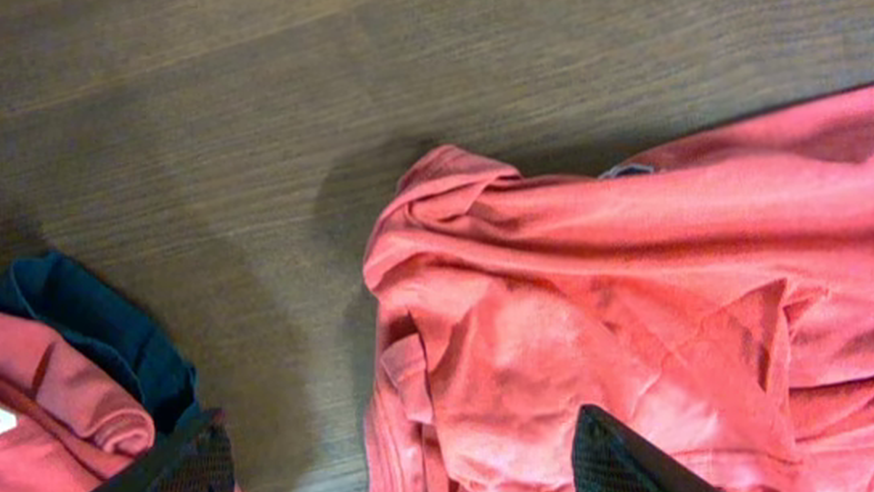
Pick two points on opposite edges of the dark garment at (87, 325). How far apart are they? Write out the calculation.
Actual size ≈ 11.2 cm
Endpoints: (7, 270), (196, 402)
Apparent size = √((196 − 7)² + (402 − 270)²) = 231 px
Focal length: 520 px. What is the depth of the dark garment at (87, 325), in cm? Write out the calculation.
Distance = focal length × actual size / apparent size = 520 × 11.2 / 231 = 25.2 cm
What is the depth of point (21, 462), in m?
0.218
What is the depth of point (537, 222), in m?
0.254
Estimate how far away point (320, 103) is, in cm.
28.5
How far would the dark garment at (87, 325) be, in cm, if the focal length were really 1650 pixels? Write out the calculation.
Distance = focal length × actual size / apparent size = 1650 × 11.2 / 231 = 80.0 cm
